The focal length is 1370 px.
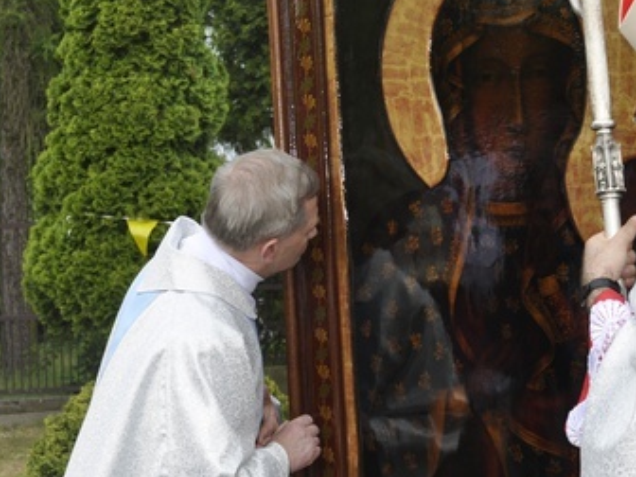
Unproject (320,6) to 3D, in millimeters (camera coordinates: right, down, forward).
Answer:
(7, -600, 3536)

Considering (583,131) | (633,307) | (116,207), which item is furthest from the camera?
(116,207)

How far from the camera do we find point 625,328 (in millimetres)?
2482

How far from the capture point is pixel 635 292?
8.30ft

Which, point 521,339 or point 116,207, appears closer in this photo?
point 521,339

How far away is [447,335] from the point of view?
3419 millimetres

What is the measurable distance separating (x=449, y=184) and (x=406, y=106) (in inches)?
8.9

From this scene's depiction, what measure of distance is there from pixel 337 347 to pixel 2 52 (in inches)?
476

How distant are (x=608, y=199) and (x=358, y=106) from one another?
930mm

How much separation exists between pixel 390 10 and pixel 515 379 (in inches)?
38.2

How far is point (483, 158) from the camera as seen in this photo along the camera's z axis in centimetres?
333

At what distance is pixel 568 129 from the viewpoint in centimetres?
319

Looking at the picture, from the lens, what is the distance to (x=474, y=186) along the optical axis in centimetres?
335

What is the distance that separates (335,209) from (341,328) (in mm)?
311

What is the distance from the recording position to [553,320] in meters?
3.27

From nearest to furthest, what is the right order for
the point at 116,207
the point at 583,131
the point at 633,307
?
the point at 633,307 → the point at 583,131 → the point at 116,207

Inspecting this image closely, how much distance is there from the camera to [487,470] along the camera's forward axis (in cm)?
338

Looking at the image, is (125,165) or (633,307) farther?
(125,165)

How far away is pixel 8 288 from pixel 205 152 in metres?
6.10

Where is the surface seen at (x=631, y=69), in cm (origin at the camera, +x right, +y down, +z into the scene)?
(71, -38, 305)

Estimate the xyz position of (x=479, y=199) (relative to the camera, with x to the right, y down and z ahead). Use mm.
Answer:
(397, -95, 3344)

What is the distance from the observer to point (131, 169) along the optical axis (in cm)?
893

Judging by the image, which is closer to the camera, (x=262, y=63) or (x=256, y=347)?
(x=256, y=347)
